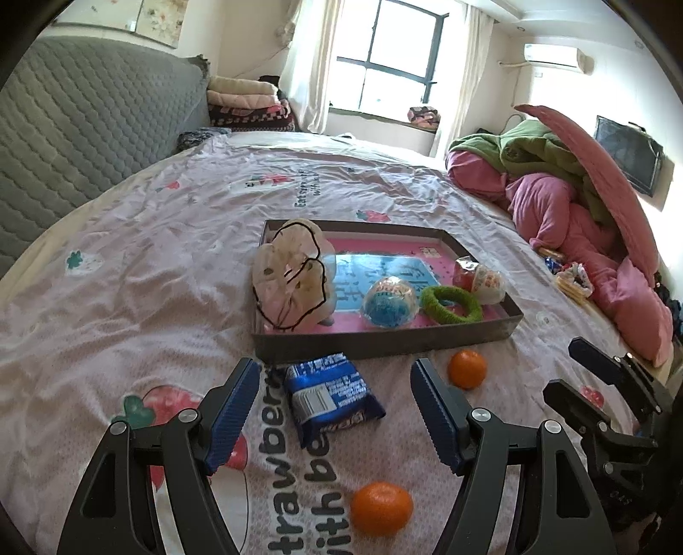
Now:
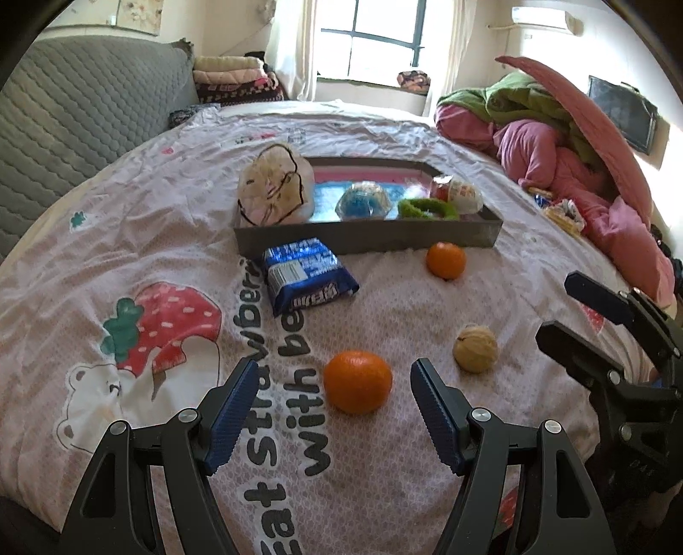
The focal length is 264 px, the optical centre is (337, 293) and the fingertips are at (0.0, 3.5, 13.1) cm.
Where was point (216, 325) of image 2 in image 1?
[242, 455]
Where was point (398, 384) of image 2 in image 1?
[415, 504]
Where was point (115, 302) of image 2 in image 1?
[121, 398]
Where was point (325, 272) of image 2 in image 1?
[353, 401]
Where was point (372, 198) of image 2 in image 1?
[402, 304]
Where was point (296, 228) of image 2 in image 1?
[321, 338]
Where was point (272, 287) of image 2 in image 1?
[297, 413]
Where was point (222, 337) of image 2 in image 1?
[249, 469]
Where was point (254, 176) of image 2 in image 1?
[272, 263]
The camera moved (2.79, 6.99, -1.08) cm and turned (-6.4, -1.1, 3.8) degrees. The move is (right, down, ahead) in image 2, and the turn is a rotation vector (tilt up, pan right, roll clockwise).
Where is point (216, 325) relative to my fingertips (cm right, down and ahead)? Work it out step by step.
Same point in image 1: (242, 455)
Lens distortion: too large to triangulate
Depth ≈ 16.3 cm
Right of the camera ≈ -8.1 cm
Down from the camera ≈ 2.1 cm
Offset = (right, down, depth) - fingertips = (-8.1, 2.1, 16.3) - (0.0, 3.5, 13.1) = (-8.1, -1.4, 3.2) cm
Would closing now pinch that exact spot? no
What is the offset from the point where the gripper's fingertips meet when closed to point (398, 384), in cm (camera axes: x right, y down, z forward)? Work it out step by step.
Same point in image 1: (415, 504)
Lens distortion: too large to triangulate
Depth ≈ 15.9 cm
Right of the camera ≈ 3.9 cm
Down from the camera ≈ 5.9 cm
Offset = (right, down, depth) - fingertips = (3.9, 5.9, 15.9) - (0.0, 3.5, 13.1) = (3.9, 2.4, 2.8) cm
Would closing now pinch that exact spot? no
